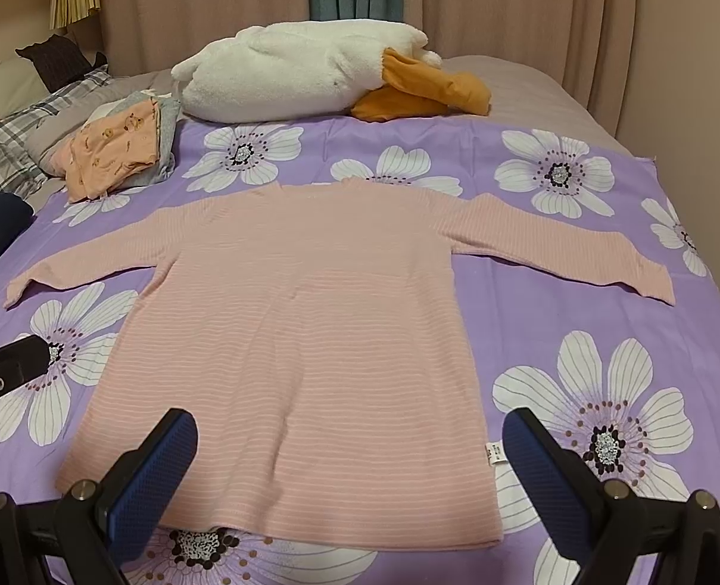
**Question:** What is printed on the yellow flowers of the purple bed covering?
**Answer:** The flowers are white, not yellow, with dark centres.

**Question:** please estimate depth for the surface at (492, 257)
Report lengths in inches. No need to be exact. Just the number.
**Answer:** 17

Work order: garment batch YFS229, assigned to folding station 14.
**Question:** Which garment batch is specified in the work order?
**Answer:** The work order specifies garment batch YFS229.

**Question:** is the purple flowered sheet @ (561, 299) more distant from the lens than the white plush pillow @ (293, 70)
**Answer:** No

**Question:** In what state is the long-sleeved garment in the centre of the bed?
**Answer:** The garment is spread out flat with its sleeves extended to either side.

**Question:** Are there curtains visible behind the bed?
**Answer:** Yes, curtains hang behind it.

